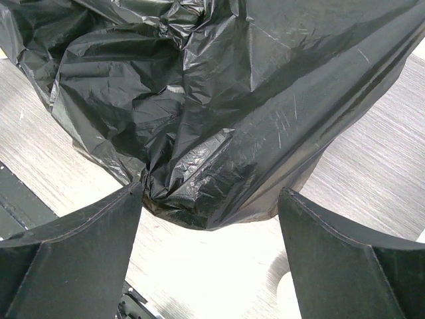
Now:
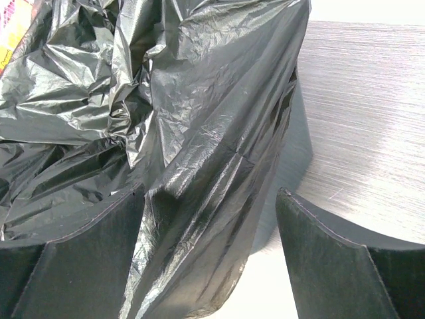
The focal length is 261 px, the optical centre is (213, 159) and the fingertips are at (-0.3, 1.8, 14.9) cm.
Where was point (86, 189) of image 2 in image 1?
[143, 72]
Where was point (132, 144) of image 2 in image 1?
[196, 44]
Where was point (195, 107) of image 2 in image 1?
[301, 31]
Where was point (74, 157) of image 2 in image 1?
[126, 31]
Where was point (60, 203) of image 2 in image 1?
[117, 75]
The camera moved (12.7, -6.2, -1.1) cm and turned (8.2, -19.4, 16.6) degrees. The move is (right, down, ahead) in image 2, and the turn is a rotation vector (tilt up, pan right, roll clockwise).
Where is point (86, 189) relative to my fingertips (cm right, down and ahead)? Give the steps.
Same point in image 1: (143, 72)
Lens distortion: small
Without the rotation = (143, 72) rotated by (-8.2, 19.4, -16.6) degrees = (218, 124)
Parallax in x = 218 - 86 = 132 px
Pixels from centre = 218 - 213 = 5 px
Depth = (focal length × move right - pixels from centre × move ahead) / parallax = (261 × 12.7 - 5 × (-1.1)) / 132 = (3314.7 - (-5.5)) / 132 = 3320.2 / 132 = 25.2 cm
Right of the camera ≈ -12.4 cm
Down from the camera ≈ 3.0 cm
Offset = (right, down, depth) - fingertips = (-12.4, 3.0, 25.2) - (-0.3, 1.8, 14.9) = (-12.1, 1.2, 10.3) cm
Between the fingers? no
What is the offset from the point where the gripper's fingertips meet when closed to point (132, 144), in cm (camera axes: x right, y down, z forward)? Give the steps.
Same point in image 1: (196, 44)
Lens distortion: small
Without the rotation = (196, 44) rotated by (-8.2, 19.4, -16.6) degrees = (257, 81)
Parallax in x = 257 - 132 = 125 px
Pixels from centre = 257 - 213 = 44 px
Depth = (focal length × move right - pixels from centre × move ahead) / parallax = (261 × 12.7 - 44 × (-1.1)) / 125 = (3314.7 - (-48.4)) / 125 = 3363.1 / 125 = 26.9 cm
Right of the camera = (x - centre x) × depth / focal length = (132 - 213) × 26.9 / 261 = -8.3 cm
Down from the camera = (y - centre y) × depth / focal length = (144 - 159) × 26.9 / 261 = -1.5 cm
Offset = (right, down, depth) - fingertips = (-8.3, -1.5, 26.9) - (-0.3, 1.8, 14.9) = (-8.0, -3.3, 12.0) cm
Between the fingers? no
